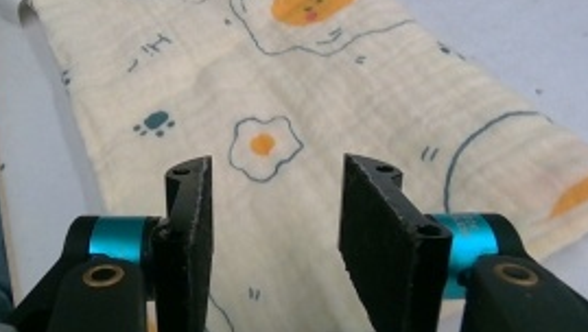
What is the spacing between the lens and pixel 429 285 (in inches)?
2.99

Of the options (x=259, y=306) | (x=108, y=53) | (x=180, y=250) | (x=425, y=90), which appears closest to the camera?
(x=180, y=250)

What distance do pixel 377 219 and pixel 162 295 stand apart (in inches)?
1.59

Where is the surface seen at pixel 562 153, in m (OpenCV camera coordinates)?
(0.072, -0.003, 0.139)

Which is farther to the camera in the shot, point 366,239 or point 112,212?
point 112,212

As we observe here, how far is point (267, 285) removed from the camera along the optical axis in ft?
0.48

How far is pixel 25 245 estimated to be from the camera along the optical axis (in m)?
0.17

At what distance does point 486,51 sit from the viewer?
0.20 m

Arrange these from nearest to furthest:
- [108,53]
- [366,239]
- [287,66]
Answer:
[366,239] < [287,66] < [108,53]

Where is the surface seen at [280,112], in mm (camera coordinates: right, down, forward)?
(-6, -21, 186)

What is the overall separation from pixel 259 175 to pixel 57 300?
0.12 metres

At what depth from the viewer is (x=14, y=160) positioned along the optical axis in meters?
0.19

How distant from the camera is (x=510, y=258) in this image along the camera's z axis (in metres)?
0.08

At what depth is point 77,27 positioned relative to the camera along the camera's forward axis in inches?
9.27

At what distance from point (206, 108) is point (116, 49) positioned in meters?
0.07

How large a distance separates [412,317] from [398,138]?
9.0 centimetres

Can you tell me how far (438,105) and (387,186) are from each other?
0.259 ft

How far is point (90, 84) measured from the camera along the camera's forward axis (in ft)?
0.69

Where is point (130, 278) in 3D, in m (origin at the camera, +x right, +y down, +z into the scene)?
(-0.023, 0.016, 0.064)

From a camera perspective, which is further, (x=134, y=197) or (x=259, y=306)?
(x=134, y=197)

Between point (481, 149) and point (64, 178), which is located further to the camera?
point (64, 178)

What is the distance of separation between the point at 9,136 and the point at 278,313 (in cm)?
15.2

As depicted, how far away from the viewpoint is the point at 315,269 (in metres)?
0.15
